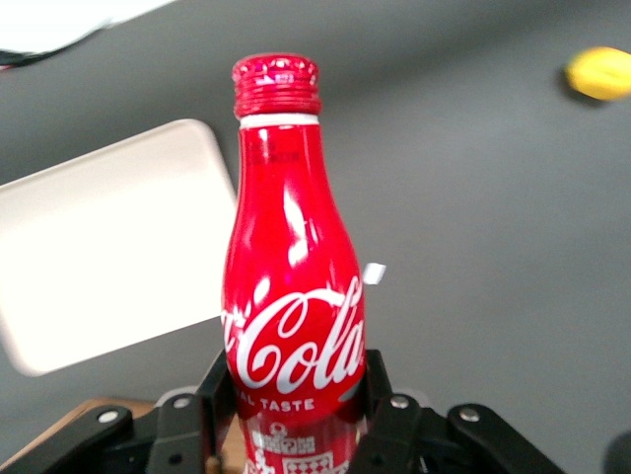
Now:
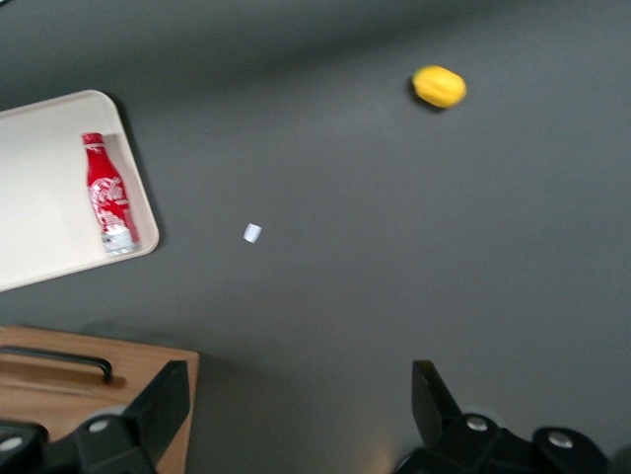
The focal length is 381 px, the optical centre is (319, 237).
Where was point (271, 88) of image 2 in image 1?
[390, 96]
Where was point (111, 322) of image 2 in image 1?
hidden
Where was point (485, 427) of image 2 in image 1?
on the gripper
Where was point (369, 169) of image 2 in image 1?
[515, 184]
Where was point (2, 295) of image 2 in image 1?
[87, 363]
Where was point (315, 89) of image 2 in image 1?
[444, 93]
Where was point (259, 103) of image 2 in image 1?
[377, 115]
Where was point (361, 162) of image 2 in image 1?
[505, 176]
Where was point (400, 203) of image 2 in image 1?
[558, 224]
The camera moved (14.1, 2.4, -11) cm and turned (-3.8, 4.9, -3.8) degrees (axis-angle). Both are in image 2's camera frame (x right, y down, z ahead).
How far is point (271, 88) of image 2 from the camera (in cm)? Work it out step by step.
Same point in image 1: (390, 96)
Lens distortion: small
Without the rotation = (390, 96) rotated by (3.8, -4.9, 3.8) degrees = (368, 73)
Parallax in x = 368 − 271 = 97 px
Pixels from centre = 368 − 319 = 49 px
Depth = (focal length × move right − pixels from centre × move ahead) ÷ parallax = (381 × 14.1 − 49 × (-11)) ÷ 97 = (5372.1 − (-539)) ÷ 97 = 5911.1 ÷ 97 = 60.9 cm
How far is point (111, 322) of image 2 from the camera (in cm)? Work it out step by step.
Same point in image 1: hidden, so can't triangulate
Depth ≈ 64.1 cm
